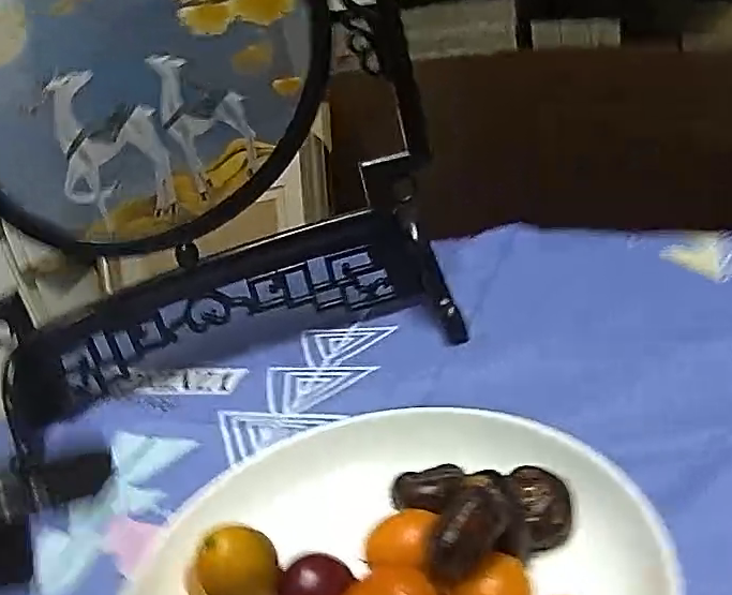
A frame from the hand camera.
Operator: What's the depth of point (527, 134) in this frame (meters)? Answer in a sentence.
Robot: Looking through the camera, point (527, 134) is about 1.13 meters away.
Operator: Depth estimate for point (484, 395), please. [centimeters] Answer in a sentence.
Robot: Seen from the camera, point (484, 395) lies at a depth of 42 centimeters.
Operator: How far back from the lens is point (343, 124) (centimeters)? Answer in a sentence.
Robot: Looking through the camera, point (343, 124) is about 126 centimeters away.
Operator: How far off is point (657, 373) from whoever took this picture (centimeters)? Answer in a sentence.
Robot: Looking through the camera, point (657, 373) is about 39 centimeters away.
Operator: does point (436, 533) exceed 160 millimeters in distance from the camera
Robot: Yep
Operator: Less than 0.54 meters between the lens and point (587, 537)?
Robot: Yep
